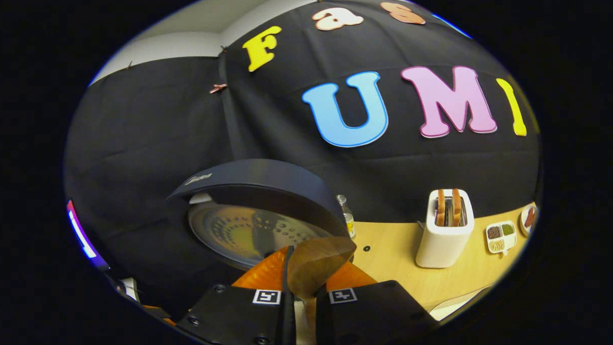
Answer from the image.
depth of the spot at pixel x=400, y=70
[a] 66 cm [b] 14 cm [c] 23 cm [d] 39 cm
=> [d] 39 cm
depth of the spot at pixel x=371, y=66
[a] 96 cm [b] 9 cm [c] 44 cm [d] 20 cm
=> [c] 44 cm
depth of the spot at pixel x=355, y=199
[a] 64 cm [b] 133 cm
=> [a] 64 cm
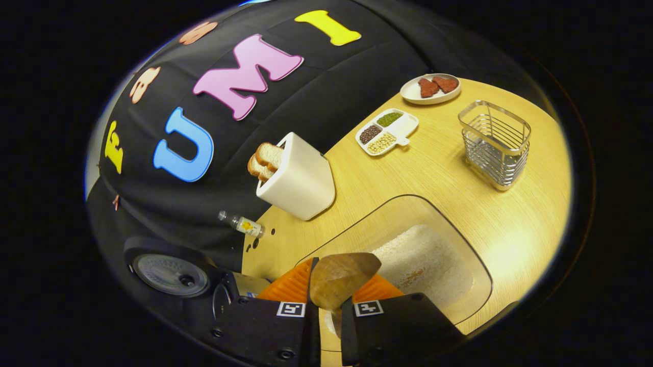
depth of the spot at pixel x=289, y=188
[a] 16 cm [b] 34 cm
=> [b] 34 cm
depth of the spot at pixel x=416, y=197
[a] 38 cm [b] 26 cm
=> [b] 26 cm
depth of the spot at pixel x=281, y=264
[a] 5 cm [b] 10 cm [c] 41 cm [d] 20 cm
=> [c] 41 cm
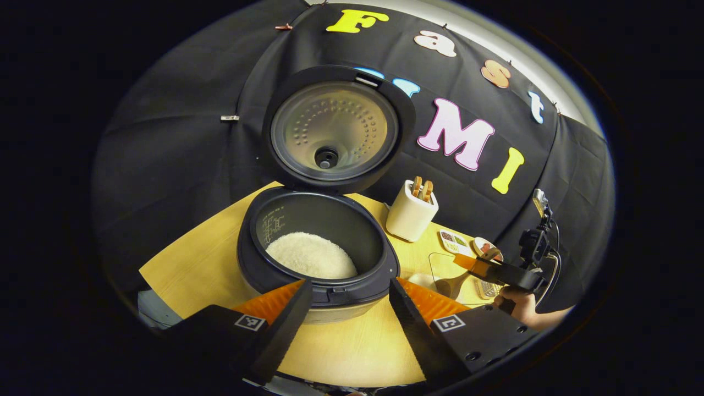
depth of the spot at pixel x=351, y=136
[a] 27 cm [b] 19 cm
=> [a] 27 cm
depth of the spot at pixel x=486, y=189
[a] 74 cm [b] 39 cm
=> [a] 74 cm
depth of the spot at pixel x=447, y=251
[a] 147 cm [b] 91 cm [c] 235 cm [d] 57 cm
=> [d] 57 cm
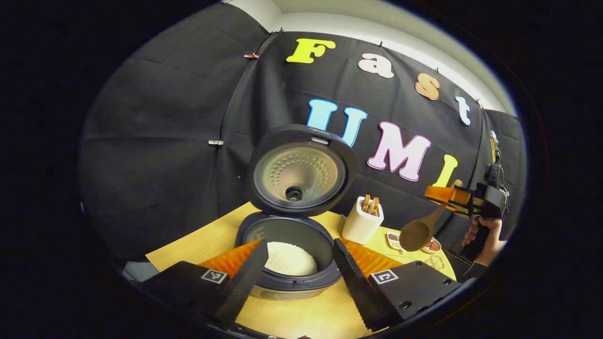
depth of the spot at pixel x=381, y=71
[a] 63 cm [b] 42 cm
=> [a] 63 cm
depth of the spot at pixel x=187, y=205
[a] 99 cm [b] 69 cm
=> [b] 69 cm
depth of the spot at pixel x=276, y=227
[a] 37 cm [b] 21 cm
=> [a] 37 cm
